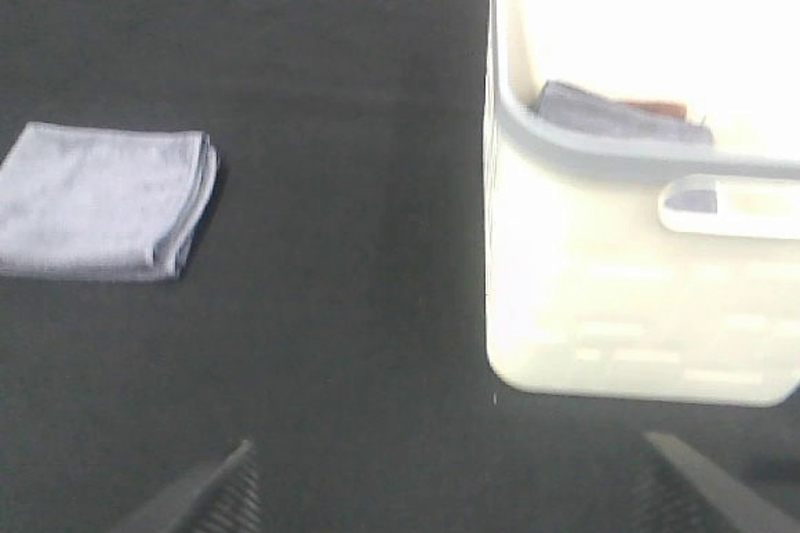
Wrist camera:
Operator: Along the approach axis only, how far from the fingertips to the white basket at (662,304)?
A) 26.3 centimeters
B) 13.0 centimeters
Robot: A)
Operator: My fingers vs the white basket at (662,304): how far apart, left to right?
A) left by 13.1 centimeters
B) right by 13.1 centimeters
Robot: B)
